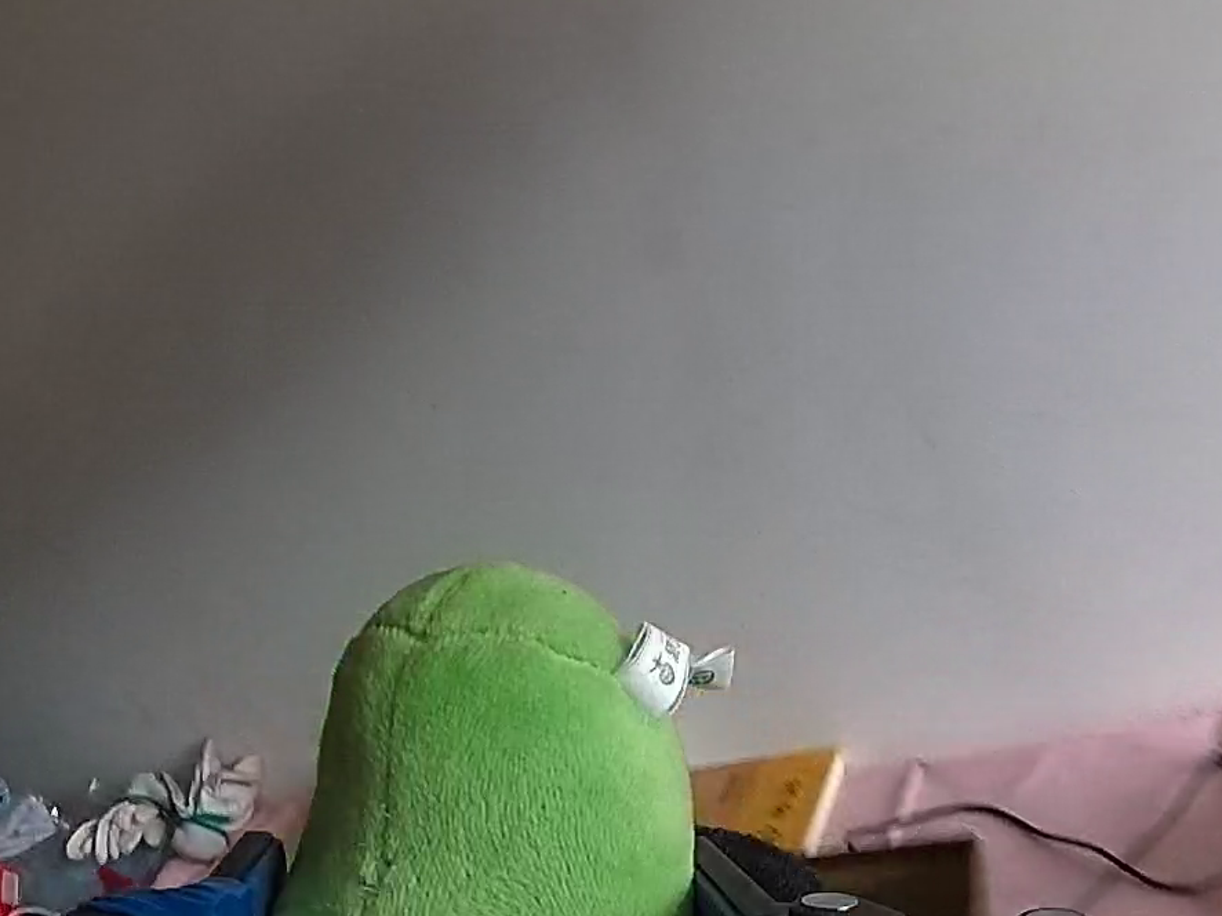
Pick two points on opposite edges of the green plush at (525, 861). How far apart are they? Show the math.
Real span: about 4.4 cm
Endpoints: (294, 863), (691, 860)
Apparent span = sqrt((691 - 294)^2 + (863 - 860)^2) = 397 px
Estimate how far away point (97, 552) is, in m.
0.979
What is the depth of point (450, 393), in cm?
72.6
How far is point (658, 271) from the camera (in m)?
0.622
